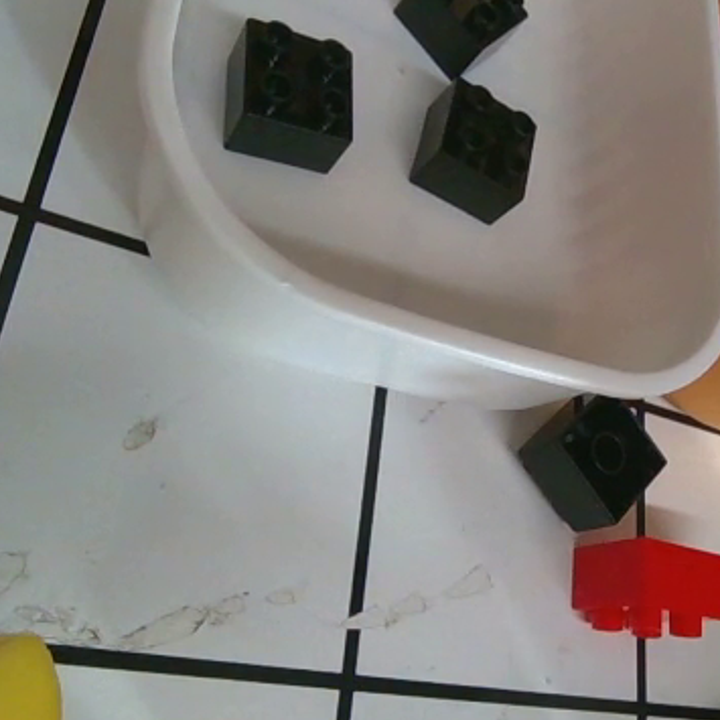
Prompt: Direction in the image for moving the red curved lego at 629,581 to the black cube at 593,459? Answer up or down.
Response: up

Prompt: Relative to the black cube at 593,459, is the gripper on the right? Return a boolean.
Response: false

Prompt: To narrow the gripper's gap from the red curved lego at 629,581, is a move to the left or to the right needed?
Response: right

